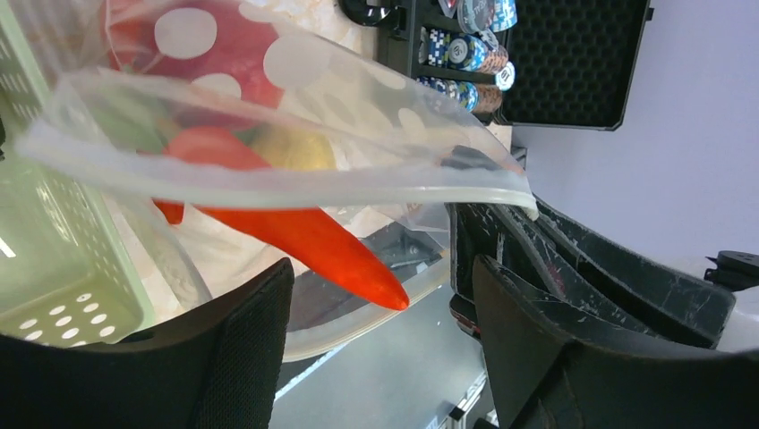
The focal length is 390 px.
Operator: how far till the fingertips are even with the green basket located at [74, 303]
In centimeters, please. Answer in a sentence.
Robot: Counting only the direction the gripper points, the green basket located at [74, 303] is ahead of the jaw tips by 3.4 cm.
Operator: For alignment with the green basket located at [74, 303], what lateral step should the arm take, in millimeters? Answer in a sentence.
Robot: The TCP must translate sideways to align with the green basket located at [74, 303], by 202 mm to the left.
